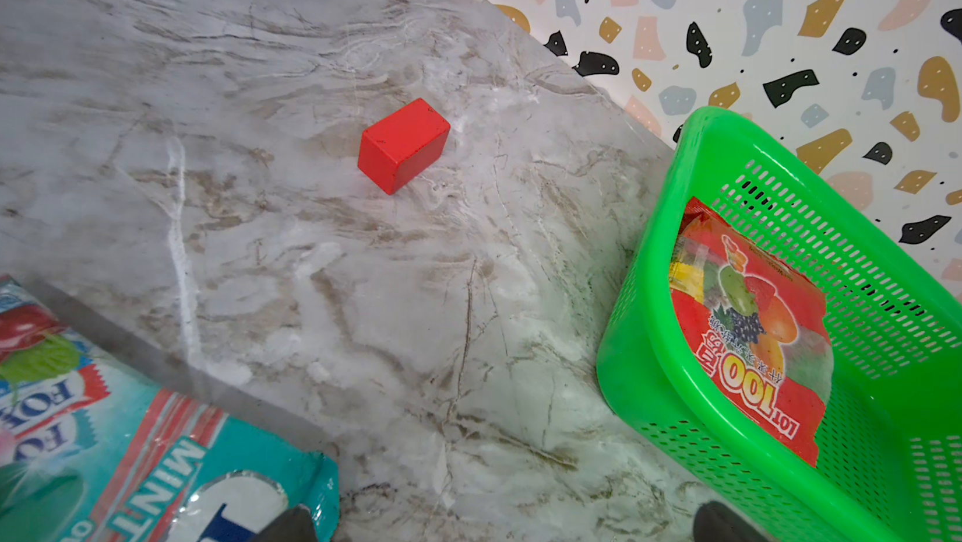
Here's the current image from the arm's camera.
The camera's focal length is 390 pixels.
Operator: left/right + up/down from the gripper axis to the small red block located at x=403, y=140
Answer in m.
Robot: left by 0.062 m / up by 0.062 m
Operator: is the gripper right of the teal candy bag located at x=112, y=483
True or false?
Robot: true
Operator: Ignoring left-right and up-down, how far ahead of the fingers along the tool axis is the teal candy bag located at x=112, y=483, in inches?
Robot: ~1.1 in
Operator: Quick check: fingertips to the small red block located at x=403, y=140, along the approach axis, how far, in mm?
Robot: ~195 mm
